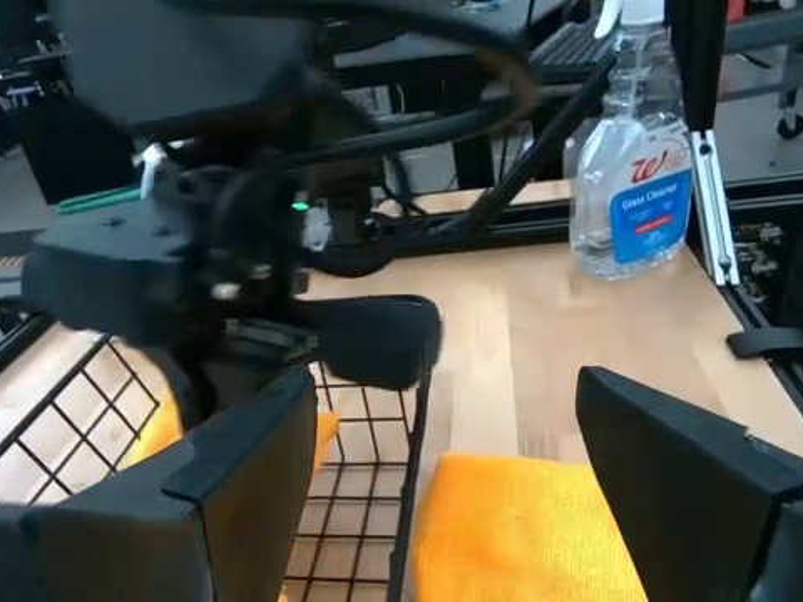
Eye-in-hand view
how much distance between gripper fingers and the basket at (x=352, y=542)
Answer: 26.5 centimetres.
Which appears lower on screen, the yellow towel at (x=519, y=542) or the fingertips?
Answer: The yellow towel at (x=519, y=542).
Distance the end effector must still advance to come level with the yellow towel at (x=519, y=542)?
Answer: 13.0 centimetres.
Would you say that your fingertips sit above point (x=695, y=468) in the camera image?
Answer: Yes.
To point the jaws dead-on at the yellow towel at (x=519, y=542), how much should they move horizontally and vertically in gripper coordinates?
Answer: 5.3 centimetres to the right, then 16.0 centimetres down.
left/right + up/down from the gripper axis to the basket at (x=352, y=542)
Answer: 4.0 centimetres to the left, then 19.9 centimetres down.
